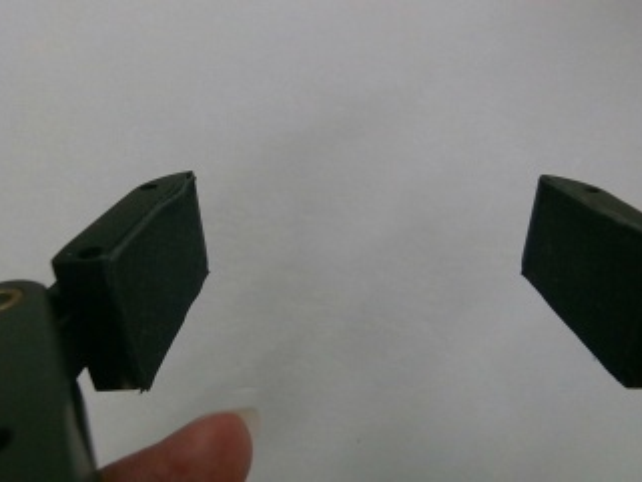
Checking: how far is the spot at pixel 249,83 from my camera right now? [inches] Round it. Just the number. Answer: 8
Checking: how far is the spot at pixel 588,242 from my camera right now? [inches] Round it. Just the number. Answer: 3
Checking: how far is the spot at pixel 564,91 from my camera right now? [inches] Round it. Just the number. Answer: 8
